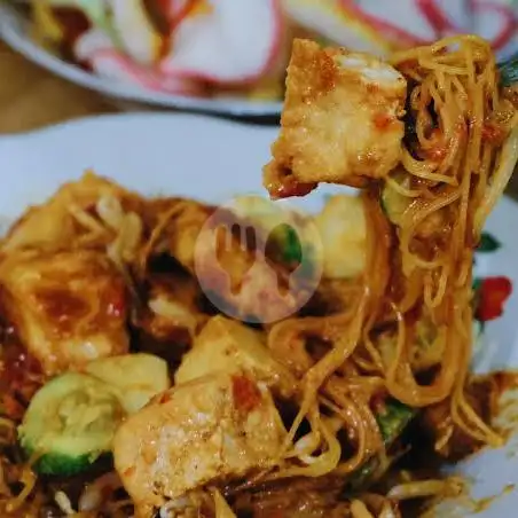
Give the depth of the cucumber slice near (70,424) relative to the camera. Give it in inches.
13.9 in

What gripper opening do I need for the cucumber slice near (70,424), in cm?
3.1 cm

